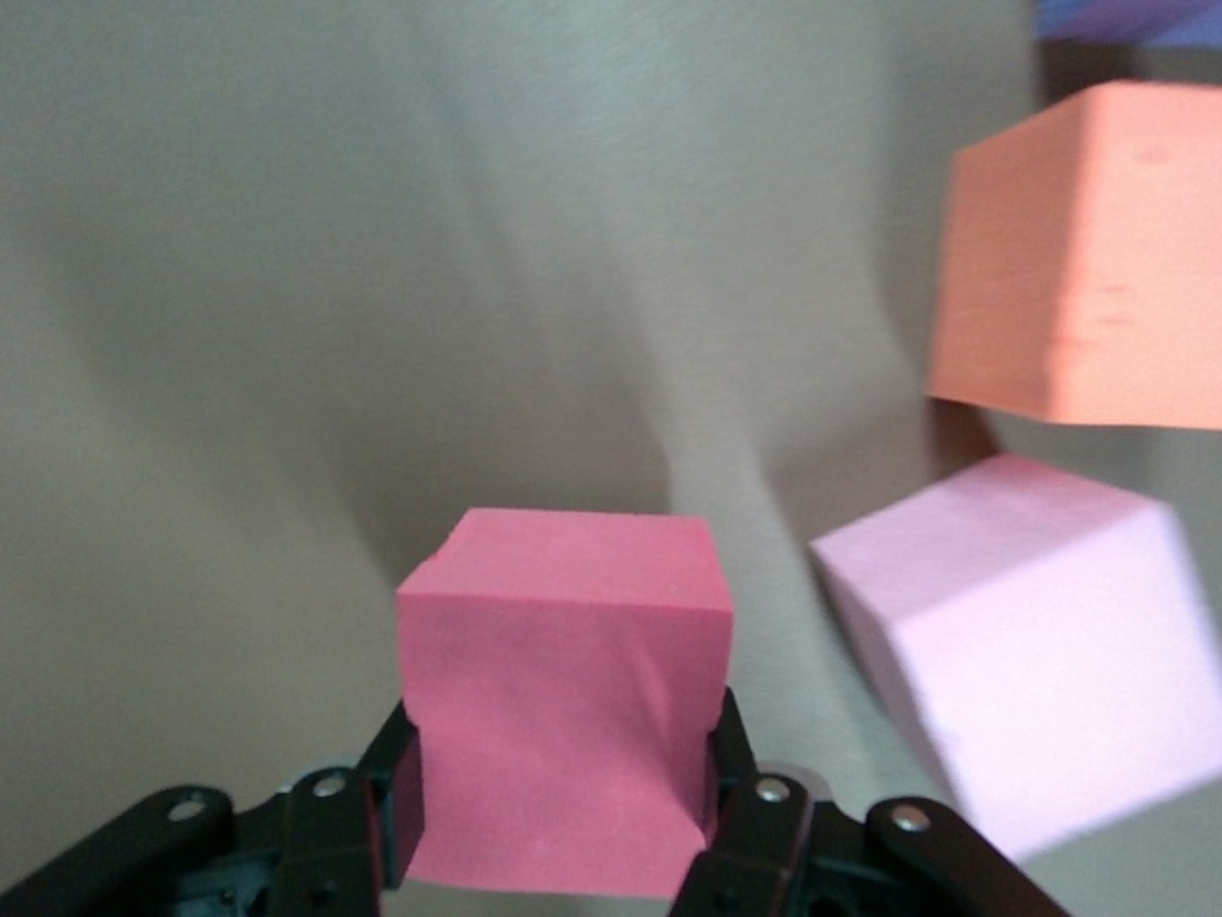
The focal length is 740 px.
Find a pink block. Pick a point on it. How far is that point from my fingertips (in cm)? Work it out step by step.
Where the fingertips would meet: pixel (570, 746), depth ≈ 16.4 cm
Pink block: pixel (1032, 650), depth ≈ 15.1 cm
Ahead = object depth - fingertip depth = 15.1 - 16.4 = -1.3 cm
Right of the fingertips ≈ 9.5 cm
Down from the fingertips ≈ -2.5 cm
Total distance = √(ahead² + right² + down²) = √((-1.3)² + 9.5² + (-2.5)²) = 9.9 cm
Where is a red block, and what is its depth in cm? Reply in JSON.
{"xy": [566, 669], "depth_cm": 13.3}
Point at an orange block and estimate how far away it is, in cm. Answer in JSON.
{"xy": [1089, 249], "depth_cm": 13.7}
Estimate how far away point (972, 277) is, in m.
0.18
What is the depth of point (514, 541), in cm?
15.8
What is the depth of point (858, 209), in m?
0.19
